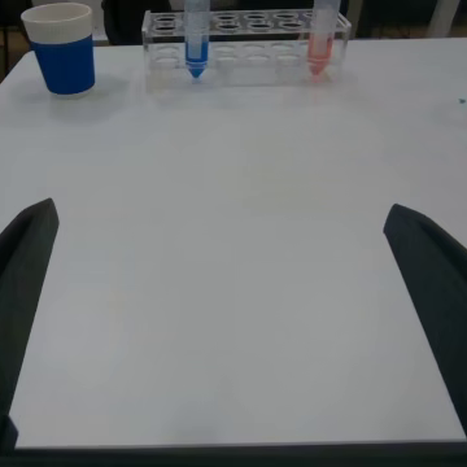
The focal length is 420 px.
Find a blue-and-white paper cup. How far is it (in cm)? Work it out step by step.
Pixel: (57, 23)
Edges: (34, 51), (92, 48)
Apparent span = √((92 - 34)² + (51 - 48)²) = 58 px
Actual span ≈ 6.4 cm
Distance from the camera = focal length · actual span / apparent span = 420 · 6.4 / 58 = 46.3 cm
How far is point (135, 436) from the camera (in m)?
0.215
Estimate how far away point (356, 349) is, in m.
0.248
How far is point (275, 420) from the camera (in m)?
0.219
